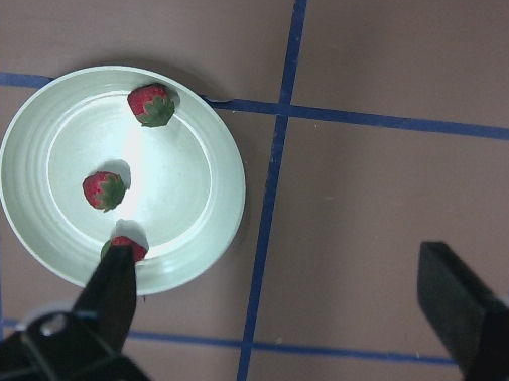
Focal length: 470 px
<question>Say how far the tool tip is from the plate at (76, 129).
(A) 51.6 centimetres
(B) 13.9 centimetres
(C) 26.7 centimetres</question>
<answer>(C) 26.7 centimetres</answer>
